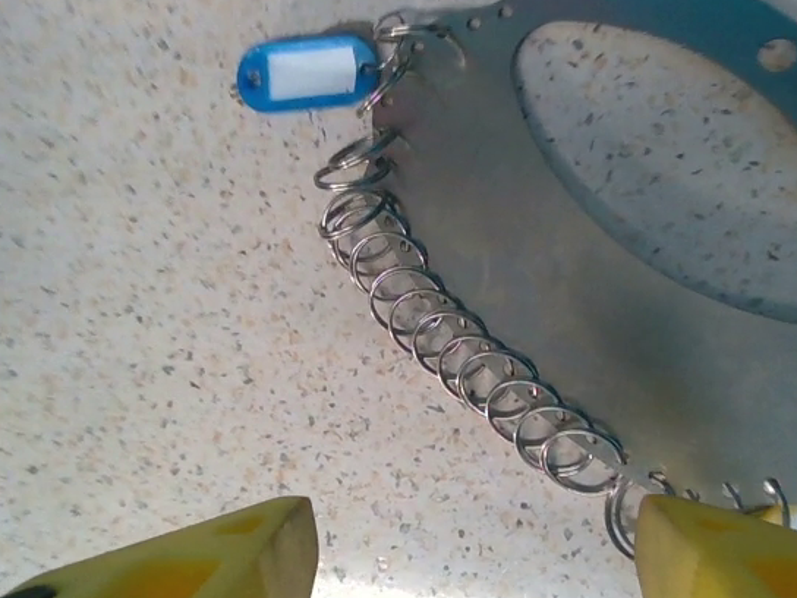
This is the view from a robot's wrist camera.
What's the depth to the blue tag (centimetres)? Approximately 18.1 cm.
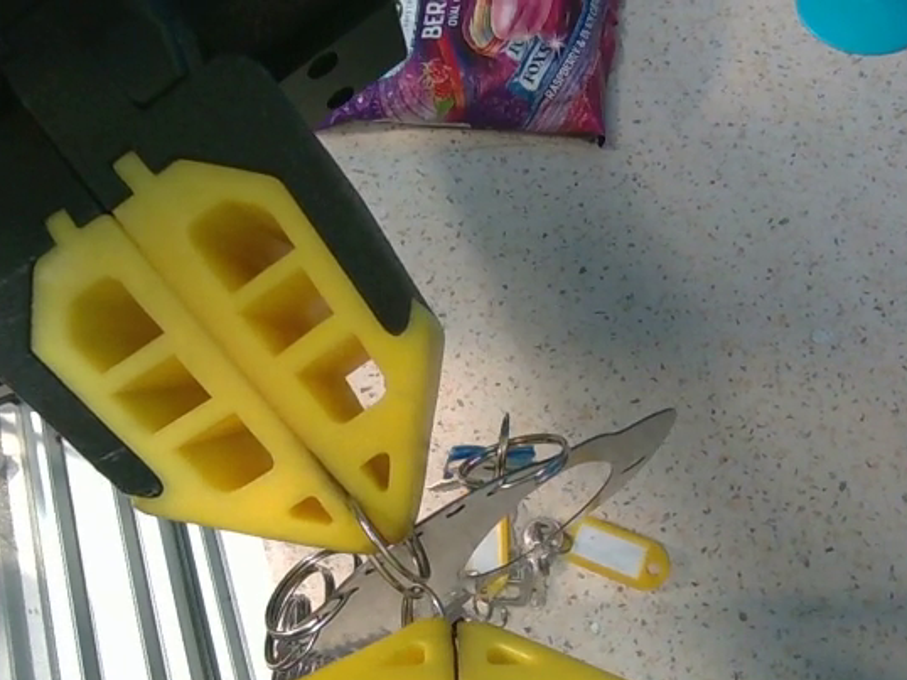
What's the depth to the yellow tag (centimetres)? Approximately 28.9 cm.
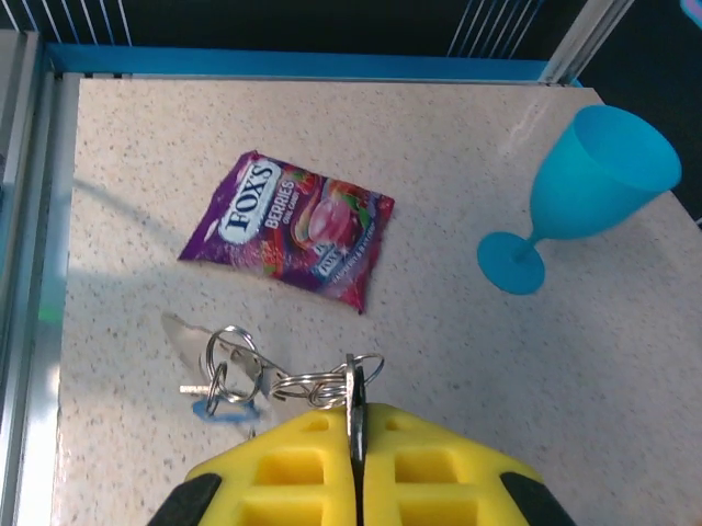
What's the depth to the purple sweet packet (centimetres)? Approximately 37.1 cm.
